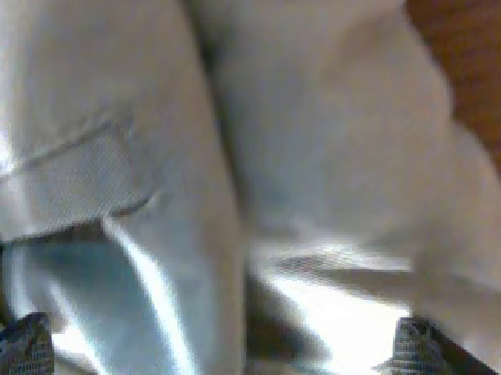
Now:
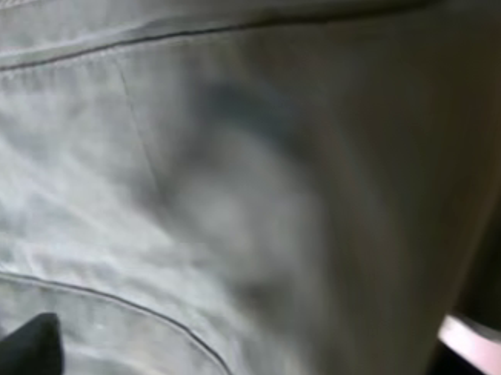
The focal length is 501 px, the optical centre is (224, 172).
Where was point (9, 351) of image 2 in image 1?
on the gripper
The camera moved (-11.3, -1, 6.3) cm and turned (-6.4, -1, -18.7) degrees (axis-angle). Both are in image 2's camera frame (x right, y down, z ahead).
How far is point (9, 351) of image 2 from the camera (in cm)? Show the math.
Match in image 1: it moves with the camera, so can't triangulate
Depth by eye: about 8.3 cm
